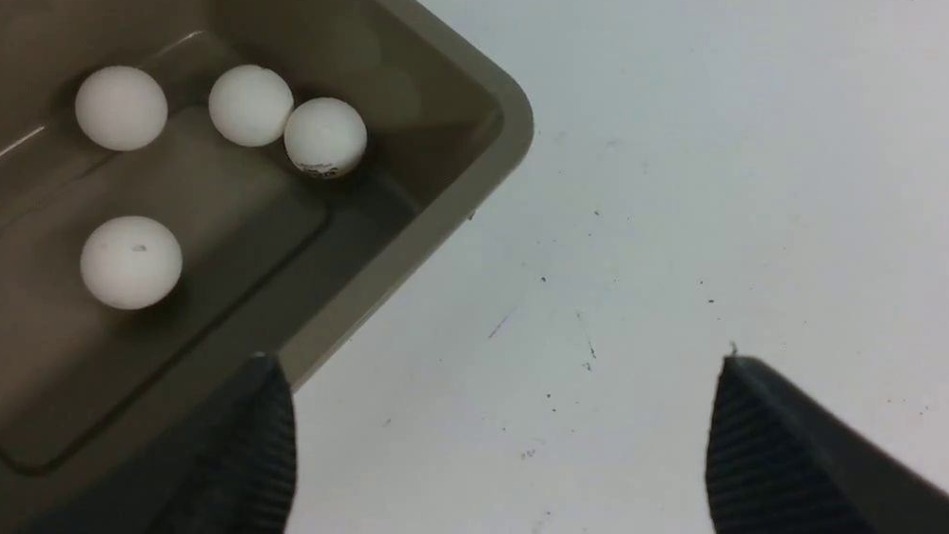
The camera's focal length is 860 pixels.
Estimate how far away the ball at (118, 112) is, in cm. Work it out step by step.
True span ≈ 4.0 cm
Edges: (107, 148), (134, 67)
Span in pixels = √((134 - 107)² + (148 - 67)²) = 85 px
Distance from the camera = focal length · true span / span in pixels = 860 · 4.0 / 85 = 40.5 cm
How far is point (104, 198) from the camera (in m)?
0.416
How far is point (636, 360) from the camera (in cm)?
42.7
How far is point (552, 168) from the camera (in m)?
0.477
